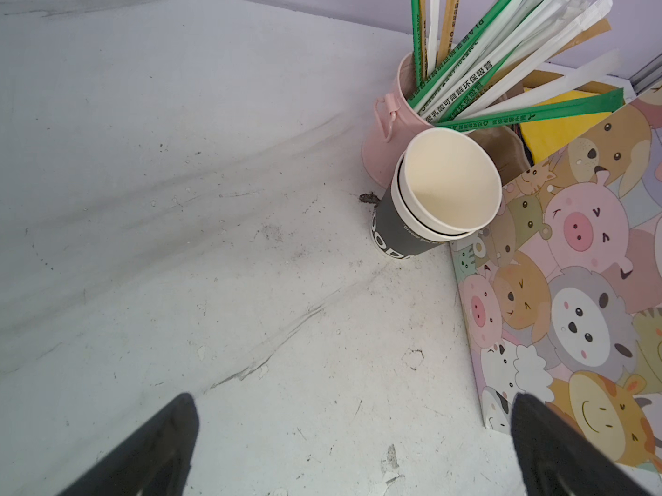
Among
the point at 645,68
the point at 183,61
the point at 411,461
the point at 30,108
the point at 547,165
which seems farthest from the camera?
the point at 645,68

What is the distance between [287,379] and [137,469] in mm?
232

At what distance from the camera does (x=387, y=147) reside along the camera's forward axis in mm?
322

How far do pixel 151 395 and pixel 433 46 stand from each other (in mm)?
384

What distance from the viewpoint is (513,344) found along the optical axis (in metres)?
0.276

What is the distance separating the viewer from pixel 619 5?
0.459 meters

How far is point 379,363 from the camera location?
31.7 cm

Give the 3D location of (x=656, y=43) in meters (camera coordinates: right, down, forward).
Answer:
(0.615, -0.361, 0.526)

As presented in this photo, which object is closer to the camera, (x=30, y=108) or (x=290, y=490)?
(x=290, y=490)

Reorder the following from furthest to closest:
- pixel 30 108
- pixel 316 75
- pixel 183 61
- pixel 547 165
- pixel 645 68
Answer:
pixel 645 68 → pixel 316 75 → pixel 183 61 → pixel 30 108 → pixel 547 165

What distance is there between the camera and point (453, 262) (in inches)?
14.11

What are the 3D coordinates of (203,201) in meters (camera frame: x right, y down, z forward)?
(-0.128, -0.045, 0.331)

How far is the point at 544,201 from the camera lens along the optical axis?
23.4 centimetres

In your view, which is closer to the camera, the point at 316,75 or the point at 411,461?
the point at 411,461

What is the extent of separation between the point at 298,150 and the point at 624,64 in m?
0.704

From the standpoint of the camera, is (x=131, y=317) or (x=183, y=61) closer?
(x=131, y=317)

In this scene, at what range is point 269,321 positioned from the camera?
310 millimetres

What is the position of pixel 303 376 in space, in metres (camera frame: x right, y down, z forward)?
(-0.024, 0.111, 0.301)

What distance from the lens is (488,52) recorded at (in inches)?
10.56

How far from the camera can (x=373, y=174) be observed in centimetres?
37.0

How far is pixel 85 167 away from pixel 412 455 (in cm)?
40.2

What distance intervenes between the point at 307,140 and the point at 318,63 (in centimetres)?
11.7

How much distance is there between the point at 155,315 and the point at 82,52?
0.281 metres
